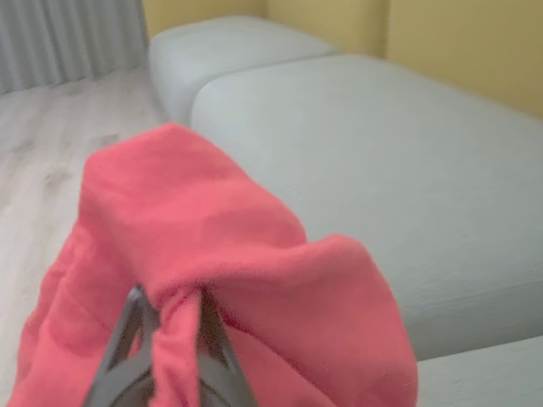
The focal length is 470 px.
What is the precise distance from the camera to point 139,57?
3378 millimetres

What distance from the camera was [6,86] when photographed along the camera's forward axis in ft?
10.333

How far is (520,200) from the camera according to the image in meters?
0.695

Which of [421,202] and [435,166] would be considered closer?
[421,202]

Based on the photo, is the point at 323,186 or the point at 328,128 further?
the point at 328,128

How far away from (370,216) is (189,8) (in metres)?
2.190

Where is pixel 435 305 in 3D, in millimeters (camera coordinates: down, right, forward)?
(115, 180, 564)

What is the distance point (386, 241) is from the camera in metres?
0.636

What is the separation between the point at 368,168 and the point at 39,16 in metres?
3.081

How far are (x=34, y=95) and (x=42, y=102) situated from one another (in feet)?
0.764

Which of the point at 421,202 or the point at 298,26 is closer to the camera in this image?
the point at 421,202

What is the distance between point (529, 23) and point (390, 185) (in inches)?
21.40

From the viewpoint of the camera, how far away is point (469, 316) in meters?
0.567

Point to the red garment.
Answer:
[221,220]

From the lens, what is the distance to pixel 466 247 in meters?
0.620

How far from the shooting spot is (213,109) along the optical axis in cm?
126.6

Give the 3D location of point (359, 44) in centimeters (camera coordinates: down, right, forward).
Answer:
(-50.6, 27.1, 167.4)

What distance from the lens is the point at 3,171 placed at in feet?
6.099
